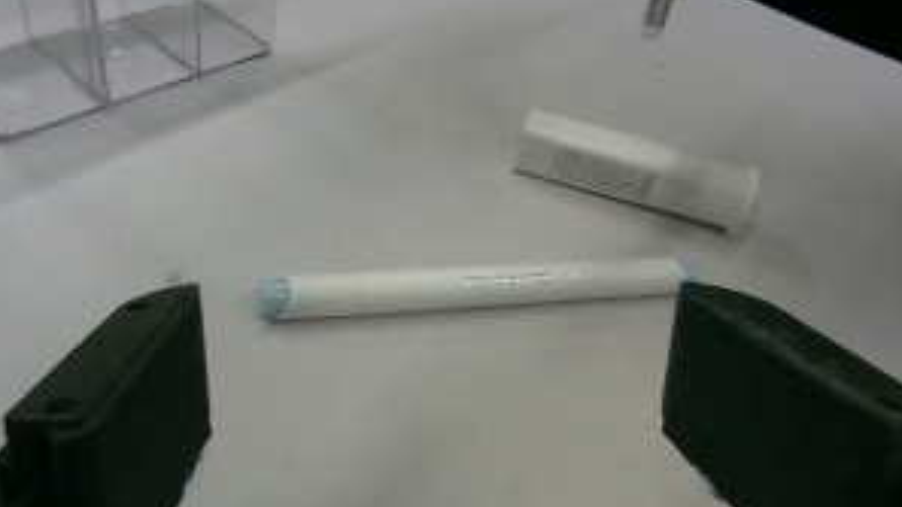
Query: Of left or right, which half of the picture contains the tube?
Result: right
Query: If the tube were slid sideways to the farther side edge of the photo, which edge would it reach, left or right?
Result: left
